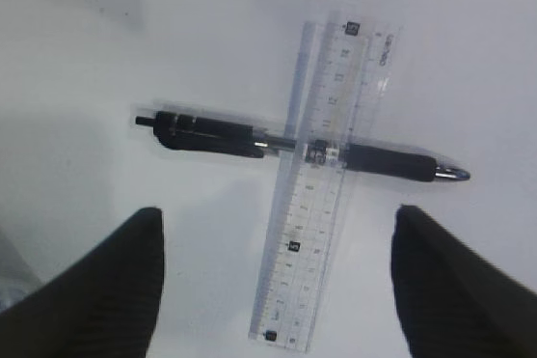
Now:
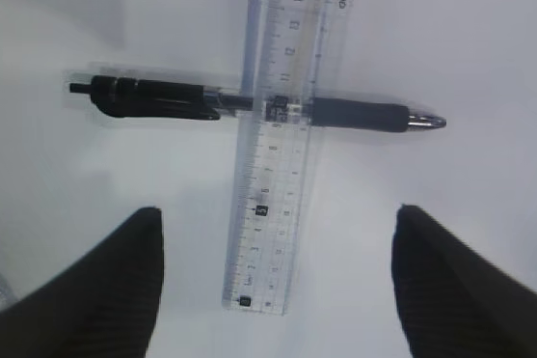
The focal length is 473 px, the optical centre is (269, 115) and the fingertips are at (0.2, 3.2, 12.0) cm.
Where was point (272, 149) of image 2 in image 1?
[309, 188]
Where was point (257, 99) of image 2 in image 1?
[300, 142]
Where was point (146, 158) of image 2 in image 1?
[193, 189]
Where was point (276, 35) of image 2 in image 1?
[322, 85]
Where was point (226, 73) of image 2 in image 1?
[273, 117]
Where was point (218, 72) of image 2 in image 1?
[266, 115]
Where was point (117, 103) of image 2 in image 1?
[175, 137]
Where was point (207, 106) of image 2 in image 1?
[254, 145]
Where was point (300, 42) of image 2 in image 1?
[342, 93]
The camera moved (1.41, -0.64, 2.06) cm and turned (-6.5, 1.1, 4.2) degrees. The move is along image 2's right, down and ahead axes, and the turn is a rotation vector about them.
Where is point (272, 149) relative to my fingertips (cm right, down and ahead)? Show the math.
In image 1: (309, 188)
Lens distortion: small
Corrected for the turn = (309, 188) rotated by (6.5, -1.1, -4.2) degrees = (303, 131)
Disparity in x = 303 - 272 = 31 px
Pixels from centre = 303 - 269 = 34 px
Depth = (focal length * move right - pixels from centre * move ahead) / disparity = (473 * 1.41 - 34 * 2.06) / 31 = (666.93 - 70.04) / 31 = 596.89 / 31 = 19.3 cm
Right of the camera = (x - centre x) * depth / focal length = (272 - 269) * 19.3 / 473 = 0.1 cm
Down from the camera = (y - centre y) * depth / focal length = (149 - 115) * 19.3 / 473 = 1.4 cm
From the fingertips = (right, down, depth) - fingertips = (0.1, 1.4, 19.3) - (0.2, 3.2, 12.0) = (-0.1, -1.8, 7.3) cm
Between the fingers? no
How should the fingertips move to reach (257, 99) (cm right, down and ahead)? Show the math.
In image 1: (300, 142)
Lens distortion: small
Corrected for the turn = (300, 142) rotated by (6.5, -1.1, -4.2) degrees = (291, 86)
Disparity in x = 291 - 257 = 34 px
Pixels from centre = 291 - 269 = 22 px
Depth = (focal length * move right - pixels from centre * move ahead) / disparity = (473 * 1.41 - 22 * 2.06) / 34 = (666.93 - 45.32) / 34 = 621.61 / 34 = 18.3 cm
Right of the camera = (x - centre x) * depth / focal length = (257 - 269) * 18.3 / 473 = -0.5 cm
Down from the camera = (y - centre y) * depth / focal length = (99 - 115) * 18.3 / 473 = -0.6 cm
From the fingertips = (right, down, depth) - fingertips = (-0.5, -0.6, 18.3) - (0.2, 3.2, 12.0) = (-0.7, -3.8, 6.3) cm
Between the fingers? no
